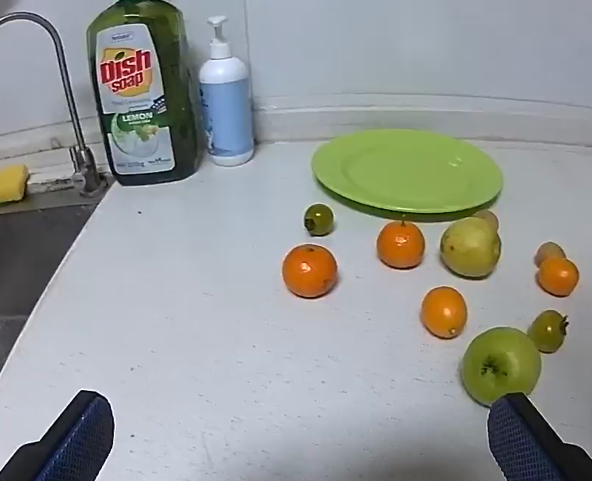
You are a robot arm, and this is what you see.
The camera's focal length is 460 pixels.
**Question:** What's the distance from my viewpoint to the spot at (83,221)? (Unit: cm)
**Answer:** Close to 55.5 cm.

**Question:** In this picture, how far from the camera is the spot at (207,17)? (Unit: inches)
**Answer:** Roughly 21.6 in.

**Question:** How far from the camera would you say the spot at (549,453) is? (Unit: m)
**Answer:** Depth: 0.074 m.

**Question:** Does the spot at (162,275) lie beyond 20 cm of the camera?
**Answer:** Yes

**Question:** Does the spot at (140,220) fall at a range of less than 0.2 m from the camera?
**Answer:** No

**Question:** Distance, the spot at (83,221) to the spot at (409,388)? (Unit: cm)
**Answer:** About 46.8 cm.

